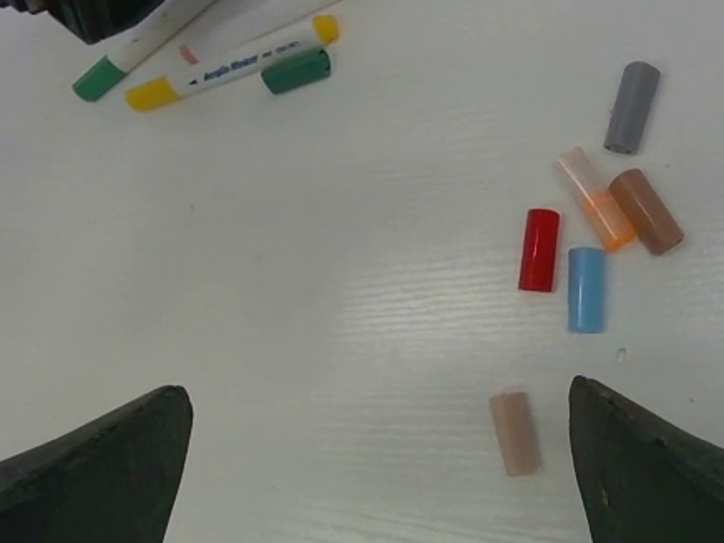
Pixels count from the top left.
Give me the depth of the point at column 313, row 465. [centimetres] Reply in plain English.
The point at column 313, row 465 lies at roughly 28.4 cm from the camera.

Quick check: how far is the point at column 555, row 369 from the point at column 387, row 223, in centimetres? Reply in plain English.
A string stretched from the point at column 555, row 369 to the point at column 387, row 223 would measure 9.2 cm.

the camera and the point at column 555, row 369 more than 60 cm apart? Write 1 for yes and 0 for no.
0

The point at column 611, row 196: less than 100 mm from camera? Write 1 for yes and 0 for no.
0

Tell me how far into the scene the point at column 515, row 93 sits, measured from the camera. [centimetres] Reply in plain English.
From the lens, the point at column 515, row 93 is about 25.8 cm away.

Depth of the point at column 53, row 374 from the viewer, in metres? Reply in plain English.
In camera coordinates, the point at column 53, row 374 has a depth of 0.368 m.

